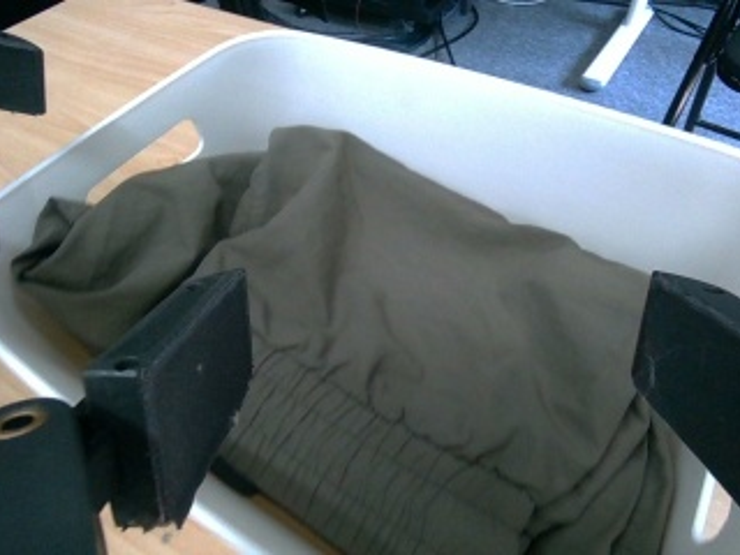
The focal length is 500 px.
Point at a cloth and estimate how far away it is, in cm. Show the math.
Pixel: (449, 431)
Edges: (51, 202), (669, 494)
Apparent size = √((669 − 51)² + (494 − 202)²) = 684 px
Physical size ≈ 26.2 cm
Distance from the camera = focal length × physical size ÷ apparent size = 500 × 26.2 ÷ 684 = 19.2 cm
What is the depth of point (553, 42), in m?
1.589
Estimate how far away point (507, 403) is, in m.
0.195
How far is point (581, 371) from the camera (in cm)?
18.7
